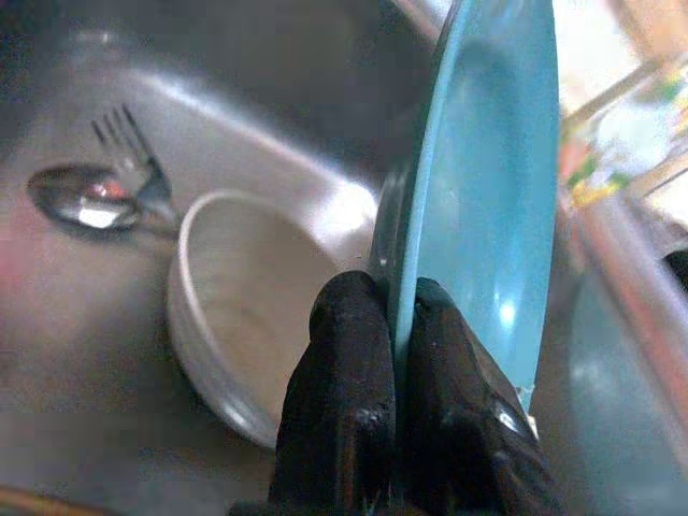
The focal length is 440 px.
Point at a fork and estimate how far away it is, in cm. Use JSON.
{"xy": [120, 137], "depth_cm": 24.5}
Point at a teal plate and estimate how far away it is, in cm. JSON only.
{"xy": [467, 215], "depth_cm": 18.6}
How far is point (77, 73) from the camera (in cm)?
23.4
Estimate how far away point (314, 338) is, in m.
0.070
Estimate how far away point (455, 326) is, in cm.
7.1
